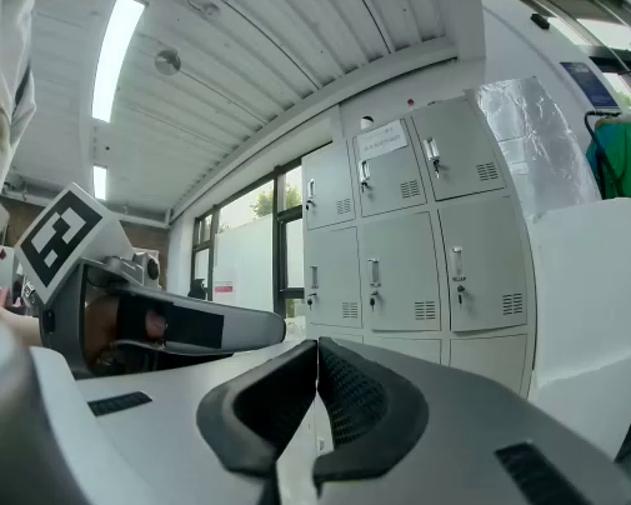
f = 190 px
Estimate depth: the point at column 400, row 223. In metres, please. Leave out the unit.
0.673
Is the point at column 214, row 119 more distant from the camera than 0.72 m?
yes
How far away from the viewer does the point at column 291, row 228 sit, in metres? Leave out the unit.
2.032
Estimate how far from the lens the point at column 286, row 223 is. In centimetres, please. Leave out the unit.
209.1
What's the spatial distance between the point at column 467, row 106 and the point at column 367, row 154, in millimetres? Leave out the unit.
485
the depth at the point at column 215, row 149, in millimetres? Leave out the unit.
2195
